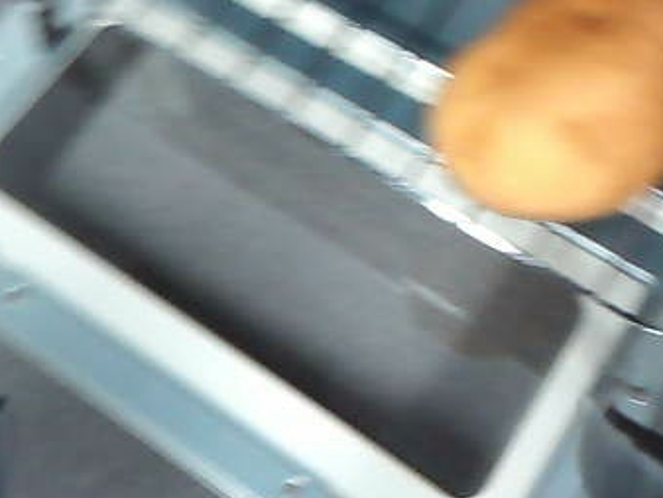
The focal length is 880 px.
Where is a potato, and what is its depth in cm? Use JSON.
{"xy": [583, 99], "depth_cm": 25.1}
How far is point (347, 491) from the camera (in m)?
0.28
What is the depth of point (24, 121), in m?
0.37
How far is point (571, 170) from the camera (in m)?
0.25
